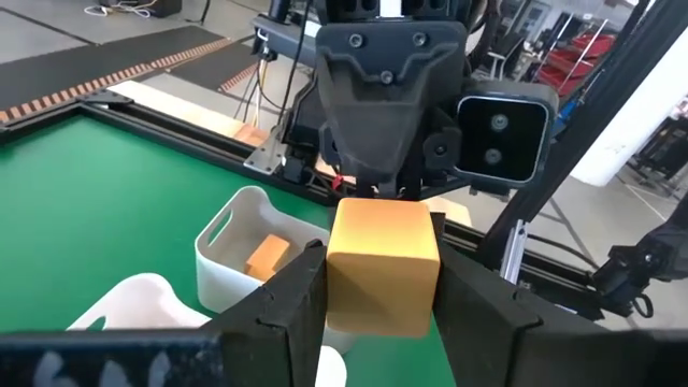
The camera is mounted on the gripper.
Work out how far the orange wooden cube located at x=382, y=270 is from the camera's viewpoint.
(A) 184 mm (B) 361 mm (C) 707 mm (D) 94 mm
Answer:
D
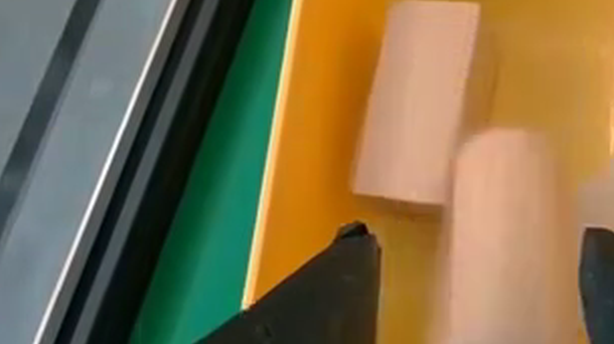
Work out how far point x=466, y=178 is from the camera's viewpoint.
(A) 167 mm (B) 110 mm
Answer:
A
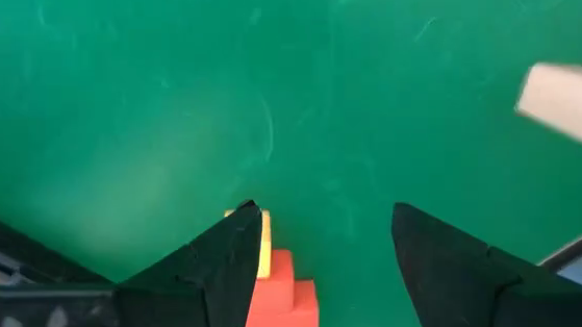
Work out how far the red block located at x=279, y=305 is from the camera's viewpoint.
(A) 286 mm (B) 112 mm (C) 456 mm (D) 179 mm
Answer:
A
